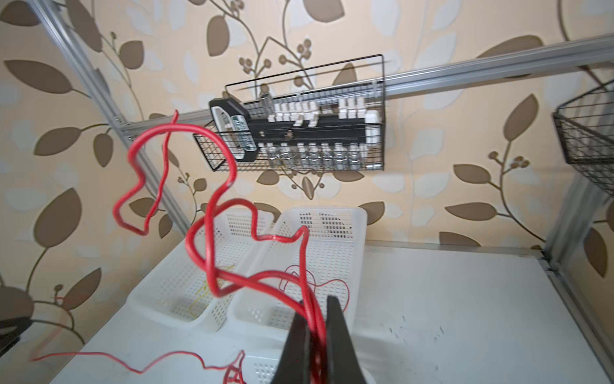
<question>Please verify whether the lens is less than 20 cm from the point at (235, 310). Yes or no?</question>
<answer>No</answer>
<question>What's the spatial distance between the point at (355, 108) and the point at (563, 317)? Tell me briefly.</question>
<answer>About 53.2 cm.</answer>
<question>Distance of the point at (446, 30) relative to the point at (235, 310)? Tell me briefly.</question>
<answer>approx 64.1 cm</answer>
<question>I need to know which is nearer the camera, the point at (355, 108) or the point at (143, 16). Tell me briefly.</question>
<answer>the point at (355, 108)</answer>
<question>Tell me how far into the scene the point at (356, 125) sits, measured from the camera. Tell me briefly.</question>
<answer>Roughly 32.2 cm.</answer>
